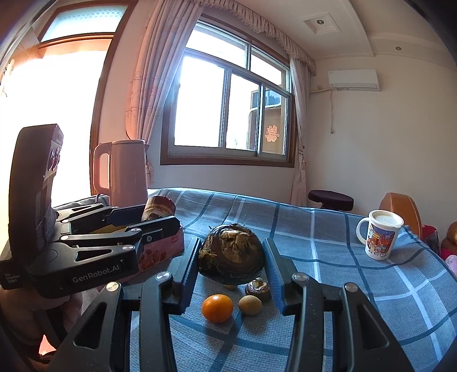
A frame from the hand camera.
(1) Any idea how wide the dark brown bulb is (meters)? Just the number.
Solution: 0.041
(2) Checking: how far is the small brown husked fruit @ (258,288) from the cane segment @ (158,211) (meters)? Just the number.
Solution: 0.162
(3) How far away from the viewer does the yellow-green fruit @ (250,305) sit (meters)? Just the number.
Solution: 0.185
